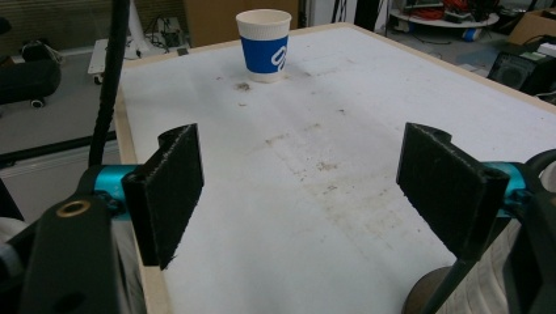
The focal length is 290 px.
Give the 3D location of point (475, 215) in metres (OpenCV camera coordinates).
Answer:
(0.050, 0.015, 0.071)

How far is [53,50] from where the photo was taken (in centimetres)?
231.1

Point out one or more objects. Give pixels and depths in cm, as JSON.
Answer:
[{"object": "standing cup", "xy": [264, 43], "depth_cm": 40.6}]

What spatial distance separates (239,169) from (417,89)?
309 mm

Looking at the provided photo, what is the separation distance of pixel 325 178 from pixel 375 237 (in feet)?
0.250

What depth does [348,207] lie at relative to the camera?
259 millimetres

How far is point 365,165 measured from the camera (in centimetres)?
30.2

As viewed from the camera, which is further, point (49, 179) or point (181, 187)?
point (49, 179)

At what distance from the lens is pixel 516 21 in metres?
2.625

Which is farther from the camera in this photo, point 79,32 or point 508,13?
point 508,13

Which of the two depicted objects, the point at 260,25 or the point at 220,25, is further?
the point at 220,25

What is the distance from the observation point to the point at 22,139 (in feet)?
4.982

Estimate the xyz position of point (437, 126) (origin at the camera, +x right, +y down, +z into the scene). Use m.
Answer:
(0.201, -0.038, 0.358)

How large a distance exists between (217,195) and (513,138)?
0.352m

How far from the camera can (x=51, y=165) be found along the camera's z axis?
4.321 ft

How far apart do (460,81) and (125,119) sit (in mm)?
505

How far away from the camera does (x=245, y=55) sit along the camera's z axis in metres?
0.439

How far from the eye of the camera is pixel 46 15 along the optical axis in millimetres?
2237
